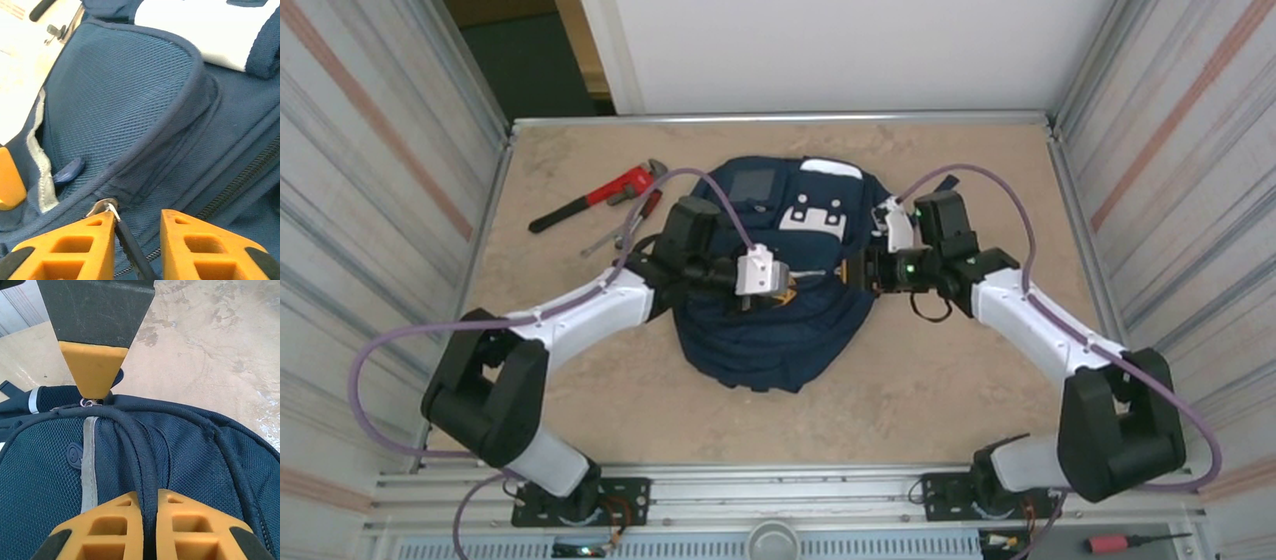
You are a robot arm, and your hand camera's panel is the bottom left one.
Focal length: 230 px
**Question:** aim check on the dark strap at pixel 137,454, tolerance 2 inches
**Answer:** Yes

